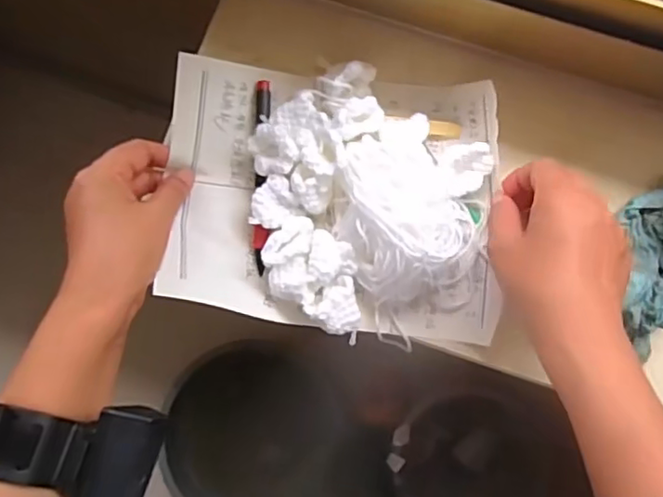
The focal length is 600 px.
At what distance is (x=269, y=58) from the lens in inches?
19.99

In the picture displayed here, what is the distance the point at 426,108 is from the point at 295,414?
960 mm

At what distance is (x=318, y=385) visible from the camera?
127.6cm

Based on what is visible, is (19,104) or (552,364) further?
(19,104)

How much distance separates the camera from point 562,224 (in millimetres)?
337

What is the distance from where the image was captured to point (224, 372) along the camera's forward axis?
1.28m

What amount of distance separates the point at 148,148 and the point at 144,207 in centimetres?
5.2

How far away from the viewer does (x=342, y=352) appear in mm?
1263

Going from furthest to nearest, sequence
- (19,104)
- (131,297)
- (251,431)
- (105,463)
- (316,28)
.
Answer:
(19,104) → (251,431) → (316,28) → (131,297) → (105,463)

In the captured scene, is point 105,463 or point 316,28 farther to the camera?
point 316,28

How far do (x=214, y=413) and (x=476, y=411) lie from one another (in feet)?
1.81

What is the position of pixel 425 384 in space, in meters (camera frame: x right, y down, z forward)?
(0.202, 0.283, 1.285)

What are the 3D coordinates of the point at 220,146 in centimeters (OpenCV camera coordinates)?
(-8.0, -7.6, 44.6)

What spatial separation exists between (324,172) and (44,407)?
0.21 metres

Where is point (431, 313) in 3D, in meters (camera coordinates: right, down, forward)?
(0.073, 0.046, 0.437)

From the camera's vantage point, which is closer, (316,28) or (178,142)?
(178,142)

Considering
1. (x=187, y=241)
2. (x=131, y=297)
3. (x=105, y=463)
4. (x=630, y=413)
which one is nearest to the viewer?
(x=630, y=413)

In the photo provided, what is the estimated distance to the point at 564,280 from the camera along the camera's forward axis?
326 millimetres

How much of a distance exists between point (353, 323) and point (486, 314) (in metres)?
0.09

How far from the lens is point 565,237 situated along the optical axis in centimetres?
33.4

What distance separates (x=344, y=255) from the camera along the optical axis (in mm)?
416

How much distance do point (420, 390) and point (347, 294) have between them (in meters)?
0.92

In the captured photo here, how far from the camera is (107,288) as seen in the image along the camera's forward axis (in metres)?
0.36
